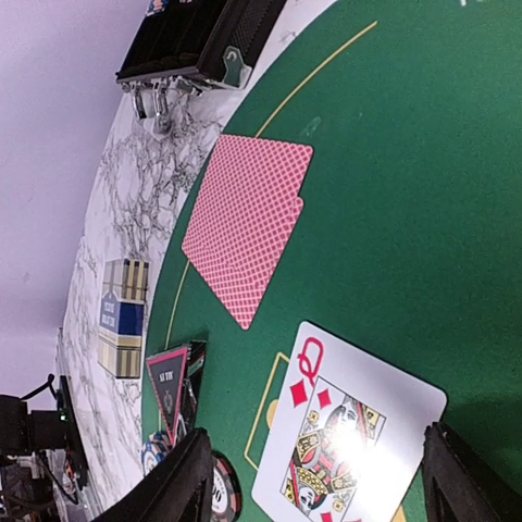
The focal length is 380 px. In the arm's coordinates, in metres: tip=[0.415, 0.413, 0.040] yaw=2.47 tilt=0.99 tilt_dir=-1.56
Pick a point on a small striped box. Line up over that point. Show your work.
Small striped box: at (124, 287)
Where the gripper would land: (370, 433)
Error right in the picture ≈ -0.202 m
Error up in the picture ≈ 0.071 m
Picture right, in the arm's axes = (cos(yaw), sin(yaw)) = (cos(2.47), sin(2.47)) = (-0.783, 0.622)
Picture up, in the arm's axes = (-sin(yaw), cos(yaw)) = (-0.622, -0.783)
Move = error right * picture right + error up * picture up = -0.202 * (-0.783, 0.622) + 0.071 * (-0.622, -0.783) = (0.114, -0.181) m
New position = tip + move = (0.415, 0.413) + (0.114, -0.181) = (0.529, 0.232) m
Length of the move = sqrt(0.114^2 + (-0.181)^2) = 0.214 m
Lined up already (within 0.02 m)? 0.214 >= 0.02, so no
